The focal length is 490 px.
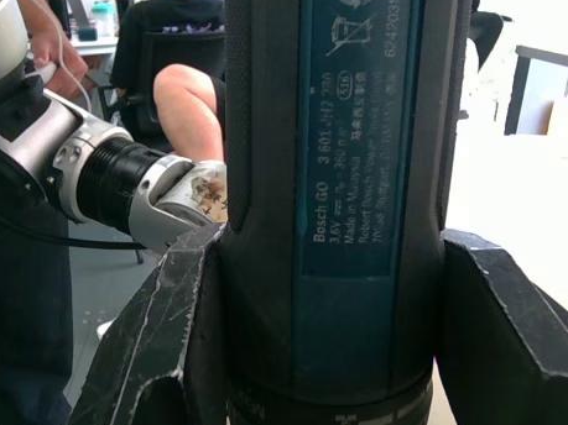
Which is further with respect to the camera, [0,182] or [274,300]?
[0,182]

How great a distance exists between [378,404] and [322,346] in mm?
14

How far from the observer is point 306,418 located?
79mm

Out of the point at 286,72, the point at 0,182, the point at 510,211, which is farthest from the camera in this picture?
the point at 510,211

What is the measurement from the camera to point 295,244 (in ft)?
0.230

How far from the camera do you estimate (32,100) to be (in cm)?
27.6

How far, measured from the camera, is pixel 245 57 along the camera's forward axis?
6.5 centimetres

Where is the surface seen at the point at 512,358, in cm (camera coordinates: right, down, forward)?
(2.9, 1.8, 6.2)

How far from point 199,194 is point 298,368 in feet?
0.673

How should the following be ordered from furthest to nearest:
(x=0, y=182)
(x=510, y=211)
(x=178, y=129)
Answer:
(x=178, y=129)
(x=510, y=211)
(x=0, y=182)

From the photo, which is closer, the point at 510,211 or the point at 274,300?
the point at 274,300

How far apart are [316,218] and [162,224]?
0.712ft

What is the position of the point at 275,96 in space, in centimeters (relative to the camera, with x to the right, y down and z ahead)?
(-0.1, -1.5, 6.4)

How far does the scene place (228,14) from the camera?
0.216 ft

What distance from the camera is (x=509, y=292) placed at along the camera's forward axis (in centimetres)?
6.7

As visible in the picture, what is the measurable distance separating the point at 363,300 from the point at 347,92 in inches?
1.21

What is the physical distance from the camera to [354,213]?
0.068 m

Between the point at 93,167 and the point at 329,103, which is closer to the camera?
the point at 329,103

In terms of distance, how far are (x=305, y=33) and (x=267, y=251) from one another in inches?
1.22

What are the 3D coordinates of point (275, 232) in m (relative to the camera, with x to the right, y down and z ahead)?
(-0.001, 0.003, 0.070)

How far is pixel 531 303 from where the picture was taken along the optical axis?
65 mm

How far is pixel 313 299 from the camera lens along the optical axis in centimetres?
7.3
